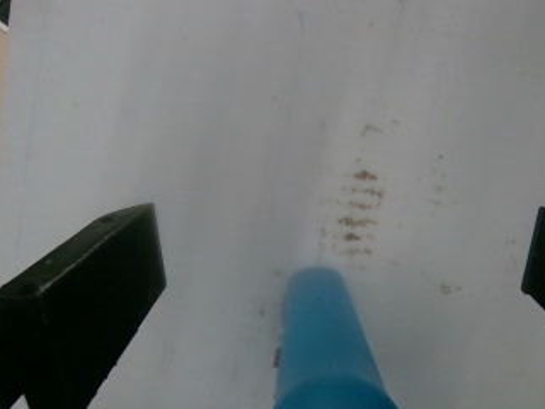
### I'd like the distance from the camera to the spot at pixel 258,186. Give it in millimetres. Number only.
269

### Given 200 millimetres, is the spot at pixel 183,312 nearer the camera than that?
No

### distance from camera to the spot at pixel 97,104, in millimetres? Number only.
275

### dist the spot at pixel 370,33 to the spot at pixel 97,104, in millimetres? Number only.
200

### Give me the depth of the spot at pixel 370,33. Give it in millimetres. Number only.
255

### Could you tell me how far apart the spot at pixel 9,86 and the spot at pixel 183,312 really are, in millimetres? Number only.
203

